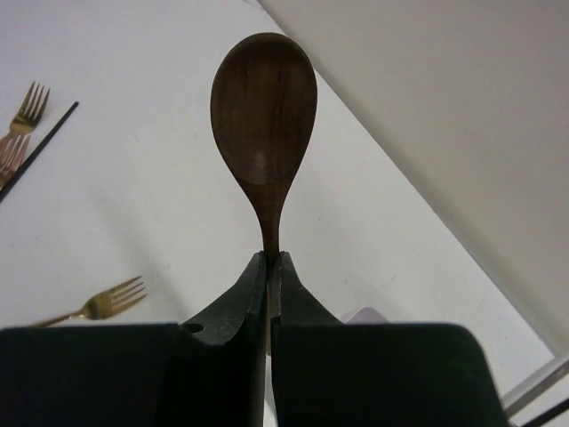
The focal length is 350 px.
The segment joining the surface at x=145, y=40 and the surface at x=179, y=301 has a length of 34.8 centimetres.
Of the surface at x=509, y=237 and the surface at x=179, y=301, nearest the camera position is the surface at x=179, y=301.
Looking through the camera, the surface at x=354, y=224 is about 40.9 centimetres away.
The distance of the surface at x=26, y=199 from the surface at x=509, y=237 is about 50.7 centimetres.
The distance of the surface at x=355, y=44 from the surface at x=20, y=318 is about 45.6 centimetres.
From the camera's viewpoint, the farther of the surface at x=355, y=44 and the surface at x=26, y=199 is the surface at x=355, y=44.
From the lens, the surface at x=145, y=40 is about 45.8 centimetres away.
